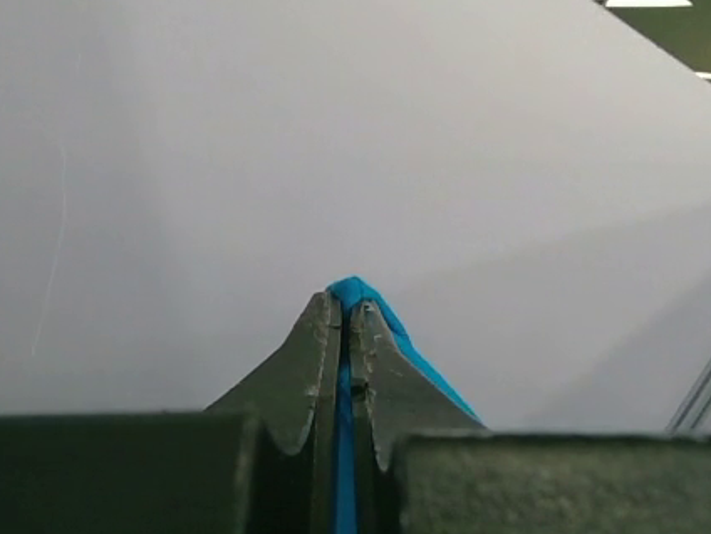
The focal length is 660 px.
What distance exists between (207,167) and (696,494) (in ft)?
2.476

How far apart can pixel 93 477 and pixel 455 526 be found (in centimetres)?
1.8

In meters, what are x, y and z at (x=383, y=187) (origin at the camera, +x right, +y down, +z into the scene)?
(0.034, -0.100, 0.813)

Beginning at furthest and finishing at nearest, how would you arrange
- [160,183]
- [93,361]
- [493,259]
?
1. [493,259]
2. [93,361]
3. [160,183]

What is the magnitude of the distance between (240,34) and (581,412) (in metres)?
0.749

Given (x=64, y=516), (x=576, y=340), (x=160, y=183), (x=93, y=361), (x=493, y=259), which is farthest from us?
(x=576, y=340)

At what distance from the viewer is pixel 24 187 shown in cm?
71.2

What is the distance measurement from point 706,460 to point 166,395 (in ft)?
2.830

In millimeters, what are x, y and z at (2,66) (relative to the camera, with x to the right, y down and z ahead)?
(-367, -208, 664)

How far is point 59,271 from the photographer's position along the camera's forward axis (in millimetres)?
753

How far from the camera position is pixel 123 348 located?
0.805 meters

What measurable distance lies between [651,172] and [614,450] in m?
0.966

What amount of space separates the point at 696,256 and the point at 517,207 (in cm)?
32.2

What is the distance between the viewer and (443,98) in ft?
2.594

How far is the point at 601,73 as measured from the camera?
82.9 centimetres

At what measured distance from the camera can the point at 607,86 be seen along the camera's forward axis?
0.838 meters

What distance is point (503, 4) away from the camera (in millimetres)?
766

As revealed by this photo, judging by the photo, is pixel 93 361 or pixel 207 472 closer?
pixel 207 472

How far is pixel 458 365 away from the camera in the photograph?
0.937 metres

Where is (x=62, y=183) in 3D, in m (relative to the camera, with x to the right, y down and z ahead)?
(-0.325, -0.093, 0.720)

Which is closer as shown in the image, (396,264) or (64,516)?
(64,516)

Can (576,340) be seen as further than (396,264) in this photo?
Yes

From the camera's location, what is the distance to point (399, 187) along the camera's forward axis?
819 millimetres
